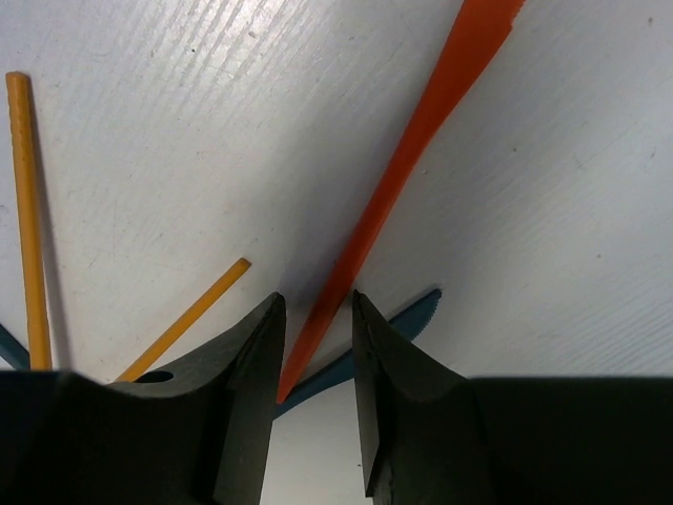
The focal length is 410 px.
The orange stick at (27, 210) lies at a distance from the dark blue knife at (404, 321) of about 5.1 inches.
Measured from the camera, the orange stick at (27, 210) is 5.0 inches away.
The dark blue knife at (404, 321) appears at a camera distance of 6.0 inches.
The estimated distance from the point at (90, 102) to the red knife at (410, 157) is 3.6 inches.
